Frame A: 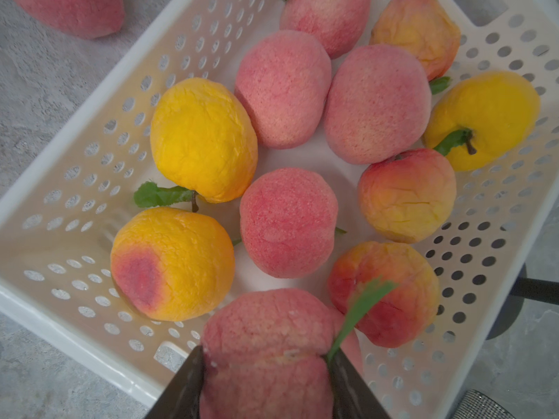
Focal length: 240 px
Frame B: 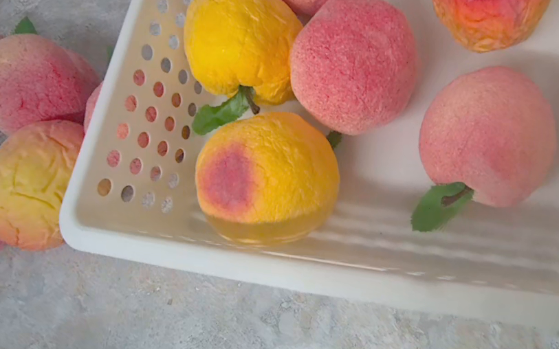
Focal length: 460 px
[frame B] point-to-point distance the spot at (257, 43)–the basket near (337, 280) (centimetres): 13.6
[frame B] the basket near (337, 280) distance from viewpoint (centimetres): 19.5
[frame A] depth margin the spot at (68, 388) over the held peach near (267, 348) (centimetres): 8.6
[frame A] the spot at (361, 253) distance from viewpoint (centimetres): 17.9
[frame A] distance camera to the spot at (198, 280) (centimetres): 12.7
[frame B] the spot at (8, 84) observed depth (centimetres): 33.8
